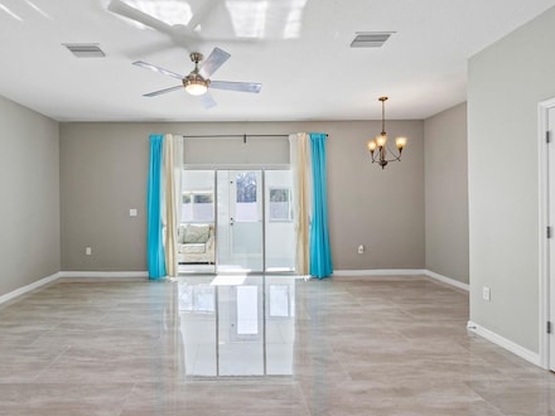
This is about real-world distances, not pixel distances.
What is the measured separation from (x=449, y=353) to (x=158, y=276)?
4.76 metres

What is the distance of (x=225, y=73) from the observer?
15.6 feet

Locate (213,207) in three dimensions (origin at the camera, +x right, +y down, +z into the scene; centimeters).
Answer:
(-113, -1, 751)

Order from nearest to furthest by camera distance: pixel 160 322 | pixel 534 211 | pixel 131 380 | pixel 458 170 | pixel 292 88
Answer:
pixel 131 380, pixel 534 211, pixel 160 322, pixel 292 88, pixel 458 170

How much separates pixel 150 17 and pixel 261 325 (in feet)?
10.1

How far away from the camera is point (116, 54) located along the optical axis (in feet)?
13.2

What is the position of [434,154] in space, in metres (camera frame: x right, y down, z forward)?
(2.55, -0.88, 7.42)

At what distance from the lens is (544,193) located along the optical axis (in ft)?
11.6

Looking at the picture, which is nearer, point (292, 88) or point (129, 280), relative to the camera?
point (292, 88)

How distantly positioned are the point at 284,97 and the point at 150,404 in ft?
14.0

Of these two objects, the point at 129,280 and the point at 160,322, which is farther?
the point at 129,280

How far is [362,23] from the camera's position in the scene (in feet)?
11.7

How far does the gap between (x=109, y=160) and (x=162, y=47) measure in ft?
12.8

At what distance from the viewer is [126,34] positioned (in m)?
3.55

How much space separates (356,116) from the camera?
7.34 meters

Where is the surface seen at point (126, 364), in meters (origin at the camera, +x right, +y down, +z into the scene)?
(-1.21, 1.26, 3.35)

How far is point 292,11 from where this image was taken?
3271 mm

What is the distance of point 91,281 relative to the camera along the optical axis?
6.85 meters

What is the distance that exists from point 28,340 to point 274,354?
7.65ft

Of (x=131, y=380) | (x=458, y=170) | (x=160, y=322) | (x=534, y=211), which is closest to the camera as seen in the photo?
(x=131, y=380)

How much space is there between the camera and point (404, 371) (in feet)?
11.2

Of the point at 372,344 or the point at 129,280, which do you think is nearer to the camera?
the point at 372,344

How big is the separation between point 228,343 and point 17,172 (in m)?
4.08
